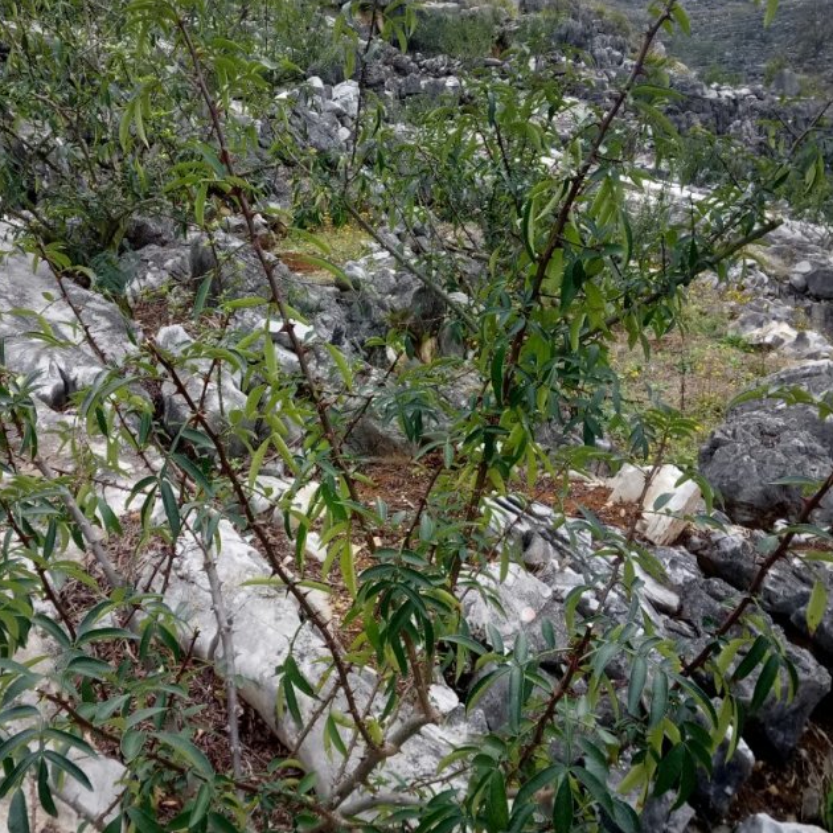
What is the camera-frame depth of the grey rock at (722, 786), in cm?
312.3
